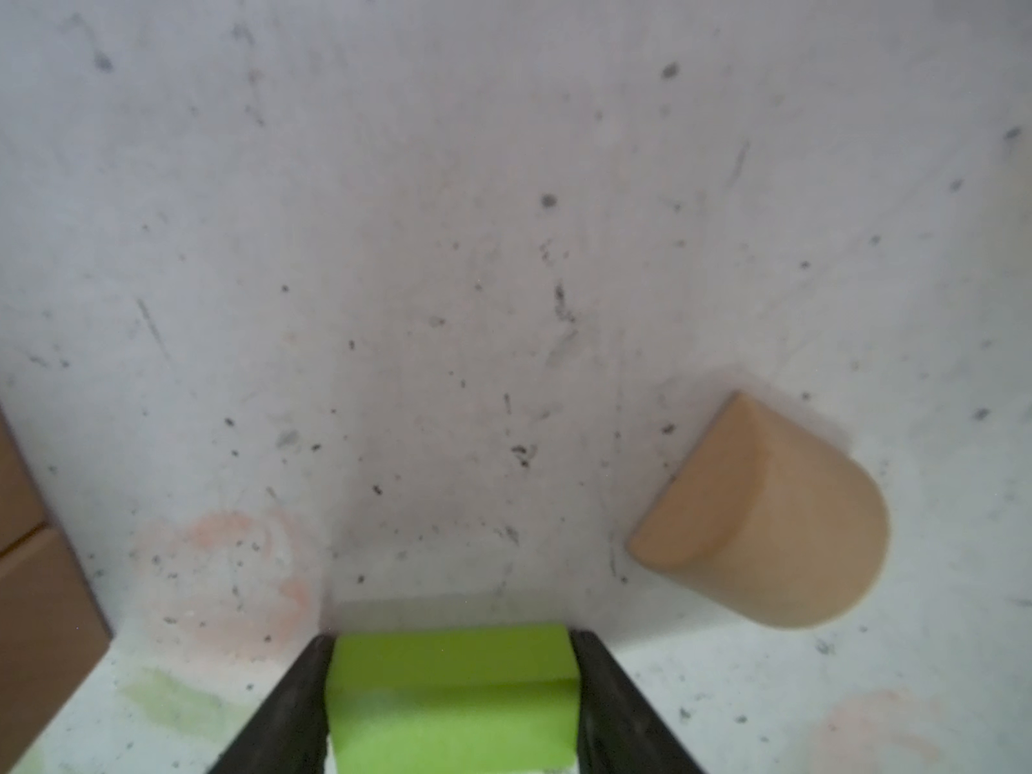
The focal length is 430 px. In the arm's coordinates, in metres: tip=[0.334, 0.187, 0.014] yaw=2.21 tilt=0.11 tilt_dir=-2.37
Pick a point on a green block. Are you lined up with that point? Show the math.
Green block: at (459, 700)
Where the gripper would land: (448, 659)
Error right in the image ~ 0.002 m
Error up in the image ~ 0.005 m, ignoring height (the point only appears below the landing spot because of the viewpoint)
Image right, in the arm's axes = (cos(yaw), sin(yaw)) = (cos(2.21), sin(2.21)) = (-0.597, 0.803)
Image up, in the arm's axes = (-sin(yaw), cos(yaw)) = (-0.803, -0.597)
Move = error right * image right + error up * image up = 0.002 * (-0.597, 0.803) + 0.005 * (-0.803, -0.597) = (-0.005, -0.001) m
New position = tip + move = (0.334, 0.187) + (-0.005, -0.001) = (0.329, 0.186) m
Length of the move = sqrt((-0.005)**2 + (-0.001)**2) = 0.005 m
Lined up (within 0.02 m)? 0.005 < 0.02, so yes
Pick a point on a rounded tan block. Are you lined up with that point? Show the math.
Rounded tan block: at (764, 527)
Where the gripper would land: (448, 659)
Error right in the image ~ 0.049 m
Error up in the image ~ 0.041 m
Image right, in the arm's axes = (cos(yaw), sin(yaw)) = (cos(2.21), sin(2.21)) = (-0.597, 0.803)
Image up, in the arm's axes = (-sin(yaw), cos(yaw)) = (-0.803, -0.597)
Move = error right * image right + error up * image up = 0.049 * (-0.597, 0.803) + 0.041 * (-0.803, -0.597) = (-0.062, 0.015) m
New position = tip + move = (0.334, 0.187) + (-0.062, 0.015) = (0.272, 0.202) m
Length of the move = sqrt((-0.062)**2 + 0.015**2) = 0.064 m
Lined up (within 0.02 m)? 0.064 >= 0.02, so no
